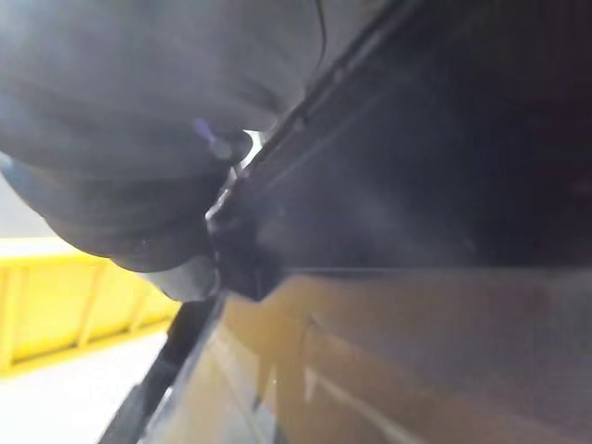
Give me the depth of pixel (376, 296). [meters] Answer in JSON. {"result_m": 0.061}
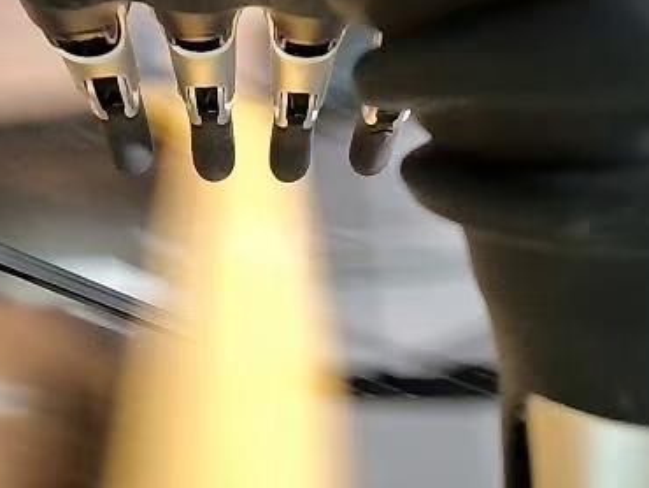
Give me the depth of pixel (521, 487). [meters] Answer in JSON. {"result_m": 0.071}
